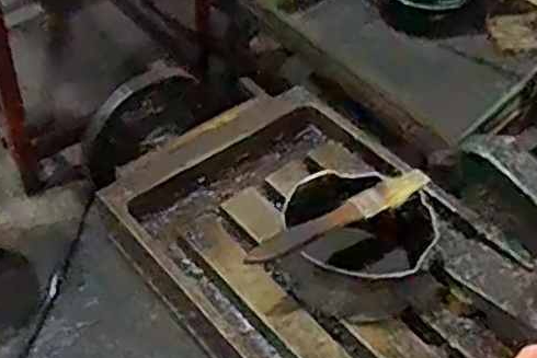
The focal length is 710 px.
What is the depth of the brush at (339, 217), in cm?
51.9
